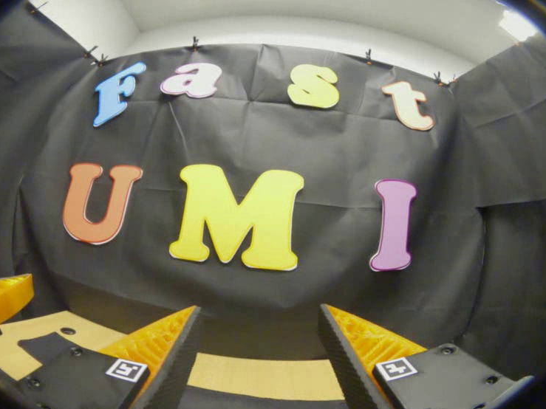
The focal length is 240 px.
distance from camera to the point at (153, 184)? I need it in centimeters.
67.0 centimeters from the camera.
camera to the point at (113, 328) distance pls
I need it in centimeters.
Looks like 57.8 centimeters.
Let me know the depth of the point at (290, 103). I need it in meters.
Close to 0.753 meters.
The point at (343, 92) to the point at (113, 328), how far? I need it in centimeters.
Approximately 130.2 centimeters.
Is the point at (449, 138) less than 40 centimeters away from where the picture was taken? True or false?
False
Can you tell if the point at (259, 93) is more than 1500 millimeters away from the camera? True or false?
False
